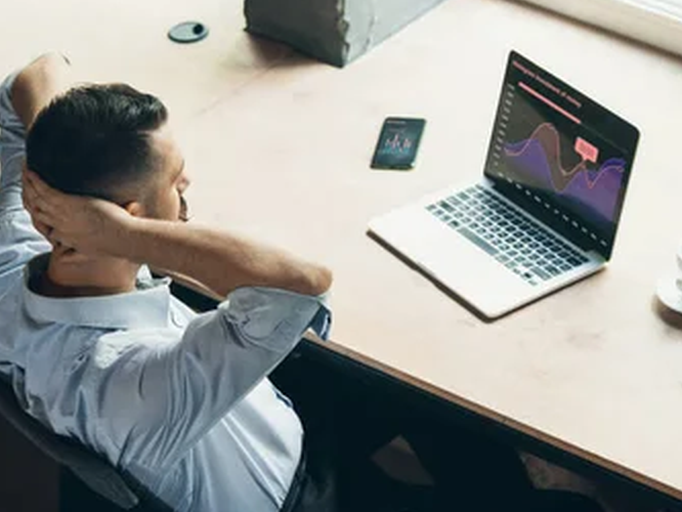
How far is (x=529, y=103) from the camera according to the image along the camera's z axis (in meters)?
3.33

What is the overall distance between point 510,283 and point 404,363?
0.26m

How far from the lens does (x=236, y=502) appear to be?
9.66ft

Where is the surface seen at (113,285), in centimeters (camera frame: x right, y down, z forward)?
(-32, 4, 279)

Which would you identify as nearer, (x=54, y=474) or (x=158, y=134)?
(x=158, y=134)

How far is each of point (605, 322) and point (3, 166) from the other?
98 cm

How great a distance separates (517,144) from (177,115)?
719mm

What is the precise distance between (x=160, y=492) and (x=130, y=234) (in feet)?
1.34

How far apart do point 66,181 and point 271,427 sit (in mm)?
556

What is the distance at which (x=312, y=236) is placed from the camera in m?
3.37

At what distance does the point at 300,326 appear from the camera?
8.82 ft

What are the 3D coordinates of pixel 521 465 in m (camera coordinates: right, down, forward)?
(0.29, 0.34, 3.22)

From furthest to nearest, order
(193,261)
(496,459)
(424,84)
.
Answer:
(424,84) → (496,459) → (193,261)

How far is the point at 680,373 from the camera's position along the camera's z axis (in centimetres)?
300

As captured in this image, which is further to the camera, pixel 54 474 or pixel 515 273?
pixel 54 474

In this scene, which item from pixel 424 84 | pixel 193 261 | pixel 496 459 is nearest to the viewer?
pixel 193 261

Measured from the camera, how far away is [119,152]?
8.85 feet

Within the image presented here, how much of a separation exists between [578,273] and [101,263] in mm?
855

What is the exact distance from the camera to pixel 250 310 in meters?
2.66

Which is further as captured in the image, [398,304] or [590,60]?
[590,60]

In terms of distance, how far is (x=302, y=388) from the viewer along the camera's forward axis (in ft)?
10.7

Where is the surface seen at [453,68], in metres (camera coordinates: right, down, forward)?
(0.22, -0.37, 3.83)

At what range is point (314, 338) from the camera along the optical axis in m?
3.16
